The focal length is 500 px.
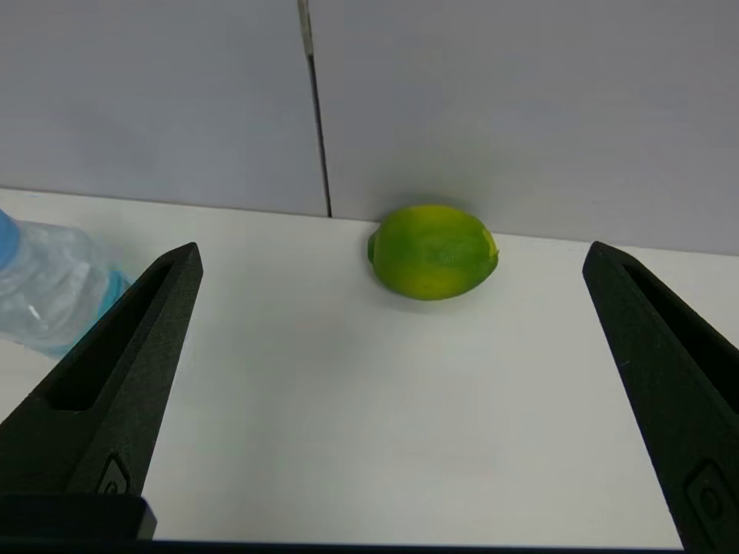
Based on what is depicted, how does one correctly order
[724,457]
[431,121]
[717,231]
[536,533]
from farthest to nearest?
1. [717,231]
2. [536,533]
3. [431,121]
4. [724,457]

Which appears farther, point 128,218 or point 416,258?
point 128,218

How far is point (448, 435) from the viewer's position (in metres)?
0.33

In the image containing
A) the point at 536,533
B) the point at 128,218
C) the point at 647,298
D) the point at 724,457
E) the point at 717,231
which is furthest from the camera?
the point at 128,218

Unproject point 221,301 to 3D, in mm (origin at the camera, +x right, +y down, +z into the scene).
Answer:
(-111, 18, 369)

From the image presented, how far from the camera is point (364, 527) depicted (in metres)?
0.31

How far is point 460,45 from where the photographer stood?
0.24 metres

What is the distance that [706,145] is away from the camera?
284 mm

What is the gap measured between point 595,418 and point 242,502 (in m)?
0.24

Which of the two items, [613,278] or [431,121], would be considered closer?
[613,278]

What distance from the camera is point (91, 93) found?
0.29 m

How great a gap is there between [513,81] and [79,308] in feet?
0.80

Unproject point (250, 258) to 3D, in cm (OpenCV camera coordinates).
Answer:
(-9.3, -1.4, 38.4)

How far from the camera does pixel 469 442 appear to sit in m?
0.33

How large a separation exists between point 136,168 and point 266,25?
0.588 ft

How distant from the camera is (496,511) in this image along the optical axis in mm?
313

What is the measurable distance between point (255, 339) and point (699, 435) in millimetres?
311

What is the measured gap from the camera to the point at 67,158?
0.35 m

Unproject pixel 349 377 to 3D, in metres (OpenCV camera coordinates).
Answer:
(-0.015, 0.070, 0.347)

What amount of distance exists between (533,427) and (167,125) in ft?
1.01

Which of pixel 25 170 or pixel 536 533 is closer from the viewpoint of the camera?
pixel 536 533

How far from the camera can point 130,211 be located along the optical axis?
0.40 metres

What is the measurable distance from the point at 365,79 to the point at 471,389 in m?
0.21
